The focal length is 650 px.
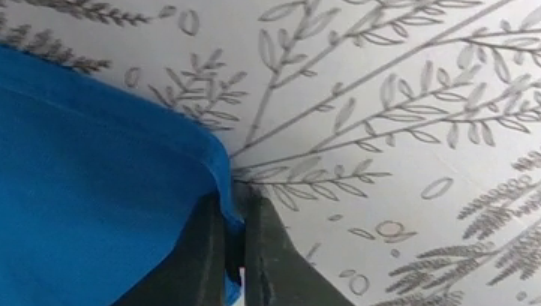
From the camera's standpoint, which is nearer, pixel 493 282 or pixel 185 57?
pixel 185 57

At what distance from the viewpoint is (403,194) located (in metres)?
0.148

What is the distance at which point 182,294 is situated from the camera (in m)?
0.088

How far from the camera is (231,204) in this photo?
0.453ft

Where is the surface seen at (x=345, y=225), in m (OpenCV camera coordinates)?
(0.018, 0.017, 0.156)

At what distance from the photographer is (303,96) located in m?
0.128

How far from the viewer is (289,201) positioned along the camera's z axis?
0.491 ft

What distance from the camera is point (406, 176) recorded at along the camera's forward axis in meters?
0.145

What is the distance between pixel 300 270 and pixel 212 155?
0.044 m

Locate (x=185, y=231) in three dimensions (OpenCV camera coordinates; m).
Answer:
(-0.016, 0.014, 0.117)

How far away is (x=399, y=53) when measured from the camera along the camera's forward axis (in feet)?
0.397

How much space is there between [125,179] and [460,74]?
7.3 cm

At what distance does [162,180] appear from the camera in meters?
0.142

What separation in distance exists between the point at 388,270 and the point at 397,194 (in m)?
0.029

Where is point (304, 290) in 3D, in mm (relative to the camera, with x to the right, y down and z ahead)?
(5, 19, 90)

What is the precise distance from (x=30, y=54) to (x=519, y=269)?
0.129 meters

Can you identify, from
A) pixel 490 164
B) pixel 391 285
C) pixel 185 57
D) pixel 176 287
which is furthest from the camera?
pixel 391 285

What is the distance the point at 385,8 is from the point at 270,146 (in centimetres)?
3.9

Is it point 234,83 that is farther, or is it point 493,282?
point 493,282

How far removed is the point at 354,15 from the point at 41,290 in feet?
0.364

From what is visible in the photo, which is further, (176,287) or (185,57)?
(185,57)

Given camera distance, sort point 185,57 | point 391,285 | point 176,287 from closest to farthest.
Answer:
point 176,287, point 185,57, point 391,285

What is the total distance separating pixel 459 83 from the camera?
0.415 ft
